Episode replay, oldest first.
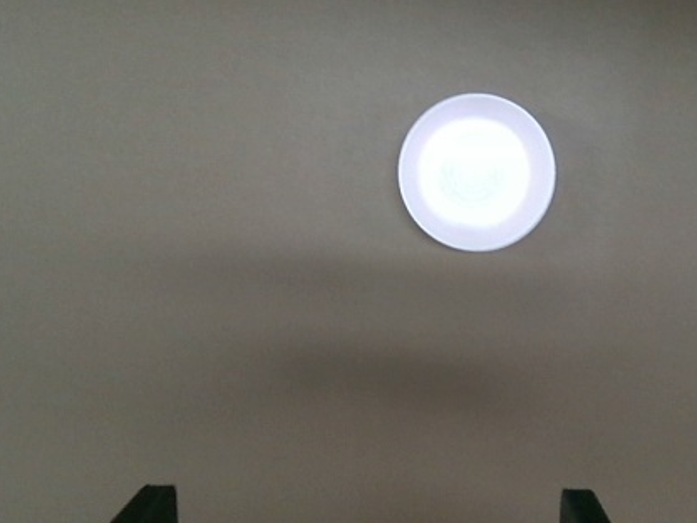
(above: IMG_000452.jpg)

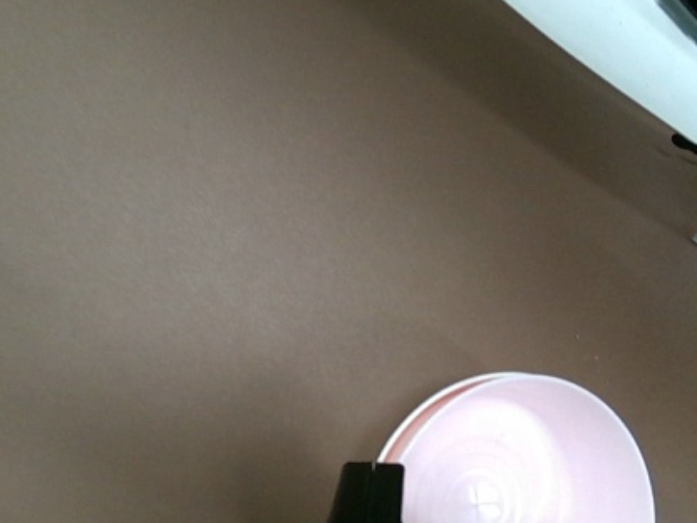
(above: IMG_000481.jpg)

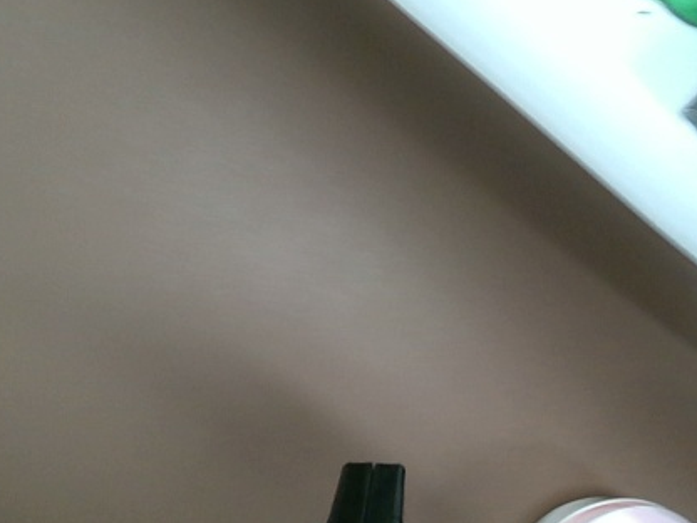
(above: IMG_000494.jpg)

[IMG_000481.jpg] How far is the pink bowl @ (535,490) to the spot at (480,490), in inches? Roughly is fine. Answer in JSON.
{"answer_in": 1}

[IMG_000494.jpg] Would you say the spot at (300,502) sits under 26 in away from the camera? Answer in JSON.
{"answer": true}

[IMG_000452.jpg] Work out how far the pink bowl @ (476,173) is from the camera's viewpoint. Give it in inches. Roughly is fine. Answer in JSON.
{"answer_in": 21}

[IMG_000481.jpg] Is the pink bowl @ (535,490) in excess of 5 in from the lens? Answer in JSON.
{"answer": true}

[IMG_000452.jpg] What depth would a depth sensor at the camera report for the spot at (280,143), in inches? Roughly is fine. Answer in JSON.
{"answer_in": 21}

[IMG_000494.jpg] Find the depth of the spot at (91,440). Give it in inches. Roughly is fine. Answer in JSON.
{"answer_in": 16}

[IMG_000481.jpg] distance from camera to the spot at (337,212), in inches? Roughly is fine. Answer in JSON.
{"answer_in": 12}

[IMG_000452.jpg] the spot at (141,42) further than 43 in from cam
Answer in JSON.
{"answer": false}

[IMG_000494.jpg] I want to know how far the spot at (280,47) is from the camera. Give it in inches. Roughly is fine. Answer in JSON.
{"answer_in": 17}

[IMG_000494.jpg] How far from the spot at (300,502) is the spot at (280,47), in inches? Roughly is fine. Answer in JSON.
{"answer_in": 11}

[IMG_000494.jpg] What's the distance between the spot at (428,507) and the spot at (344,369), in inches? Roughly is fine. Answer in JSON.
{"answer_in": 4}

